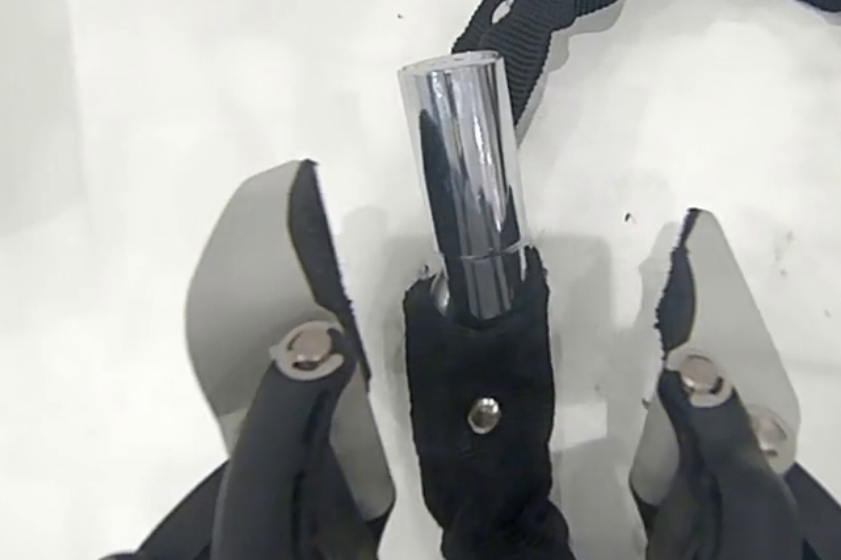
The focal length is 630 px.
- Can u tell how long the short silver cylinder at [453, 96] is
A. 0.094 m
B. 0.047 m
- B. 0.047 m
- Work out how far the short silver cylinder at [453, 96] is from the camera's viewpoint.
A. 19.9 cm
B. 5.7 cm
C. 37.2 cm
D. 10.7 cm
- D. 10.7 cm
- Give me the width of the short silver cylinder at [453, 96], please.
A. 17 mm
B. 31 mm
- A. 17 mm
